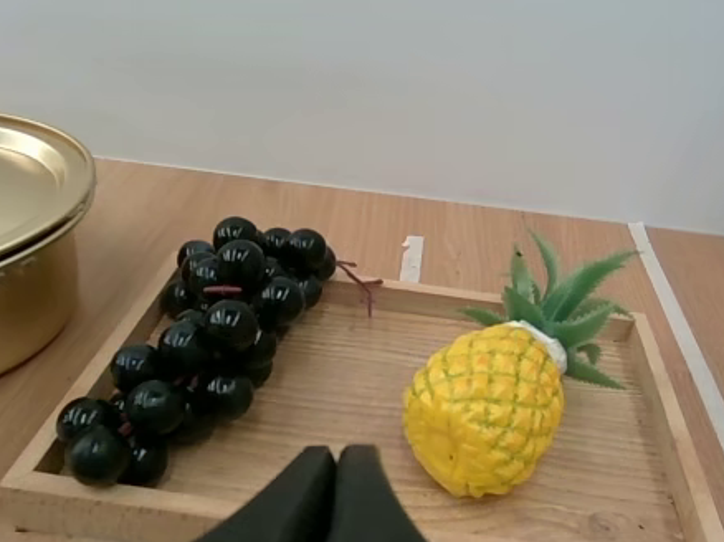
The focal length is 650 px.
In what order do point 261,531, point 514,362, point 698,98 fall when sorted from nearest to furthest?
point 261,531 → point 514,362 → point 698,98

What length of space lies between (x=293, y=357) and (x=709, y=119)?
325 millimetres

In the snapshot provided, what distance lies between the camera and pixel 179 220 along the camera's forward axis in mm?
440

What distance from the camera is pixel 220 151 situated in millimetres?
492

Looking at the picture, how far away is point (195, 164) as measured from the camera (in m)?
0.50

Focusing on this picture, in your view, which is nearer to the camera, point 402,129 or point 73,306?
point 73,306

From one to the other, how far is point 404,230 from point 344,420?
0.626 ft

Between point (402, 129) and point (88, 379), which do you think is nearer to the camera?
point (88, 379)

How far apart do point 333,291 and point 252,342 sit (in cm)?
9.7

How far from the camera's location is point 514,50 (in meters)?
0.42

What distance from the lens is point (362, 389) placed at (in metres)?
0.30

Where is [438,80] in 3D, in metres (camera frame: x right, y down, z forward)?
(0.052, -0.129, 0.437)

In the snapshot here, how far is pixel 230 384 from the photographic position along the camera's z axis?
0.26m

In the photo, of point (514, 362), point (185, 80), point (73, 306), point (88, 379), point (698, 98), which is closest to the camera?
point (514, 362)

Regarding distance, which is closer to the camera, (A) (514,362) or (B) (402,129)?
(A) (514,362)

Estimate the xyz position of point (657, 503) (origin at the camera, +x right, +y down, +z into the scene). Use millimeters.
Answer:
(121, 96, 252)

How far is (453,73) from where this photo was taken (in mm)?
433

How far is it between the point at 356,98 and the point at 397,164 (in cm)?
5.6

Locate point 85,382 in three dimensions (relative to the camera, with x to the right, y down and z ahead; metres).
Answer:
(-0.115, 0.047, 0.275)

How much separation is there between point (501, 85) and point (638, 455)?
263mm

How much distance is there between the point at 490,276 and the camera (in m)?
0.40

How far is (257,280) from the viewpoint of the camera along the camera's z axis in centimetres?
28.0

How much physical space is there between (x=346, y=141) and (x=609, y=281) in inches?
8.22
